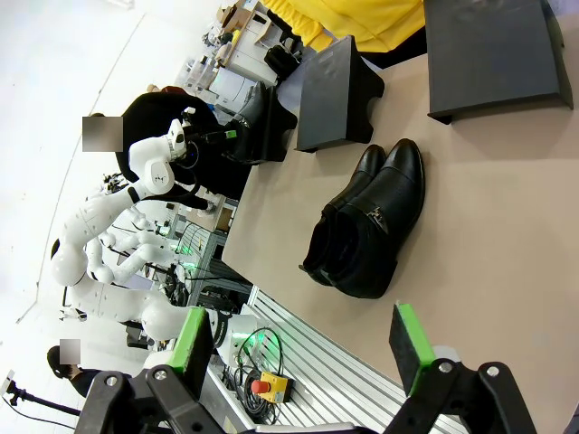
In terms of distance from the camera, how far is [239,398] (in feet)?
3.346

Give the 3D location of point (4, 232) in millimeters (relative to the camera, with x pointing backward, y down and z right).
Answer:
(-3536, 141, -4203)

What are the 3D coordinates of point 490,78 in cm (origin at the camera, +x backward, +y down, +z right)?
(-33.7, -18.5, 25.6)

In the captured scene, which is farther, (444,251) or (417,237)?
(417,237)

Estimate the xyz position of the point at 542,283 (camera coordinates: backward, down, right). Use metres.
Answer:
(-0.282, 0.066, 0.277)

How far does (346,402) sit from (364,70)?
71.8cm

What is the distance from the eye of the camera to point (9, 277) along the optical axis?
12.018 feet

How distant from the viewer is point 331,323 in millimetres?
577

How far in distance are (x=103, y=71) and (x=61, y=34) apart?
0.933 metres

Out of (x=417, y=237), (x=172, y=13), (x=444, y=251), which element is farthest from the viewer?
(x=172, y=13)

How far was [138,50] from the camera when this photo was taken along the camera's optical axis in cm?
381.9

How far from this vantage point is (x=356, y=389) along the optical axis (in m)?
0.642

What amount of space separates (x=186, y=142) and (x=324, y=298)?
65.3 cm

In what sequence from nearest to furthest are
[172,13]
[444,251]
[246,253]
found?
[444,251] < [246,253] < [172,13]

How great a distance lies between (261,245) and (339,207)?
0.461 m

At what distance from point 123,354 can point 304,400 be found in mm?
4159

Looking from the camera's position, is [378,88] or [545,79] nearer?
[545,79]

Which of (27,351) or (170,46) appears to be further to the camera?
(170,46)

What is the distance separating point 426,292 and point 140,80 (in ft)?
15.483

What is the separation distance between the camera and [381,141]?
0.618 meters

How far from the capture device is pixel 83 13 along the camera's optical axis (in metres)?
3.266

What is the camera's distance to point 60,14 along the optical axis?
3.104 meters

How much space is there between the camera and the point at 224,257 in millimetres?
1206
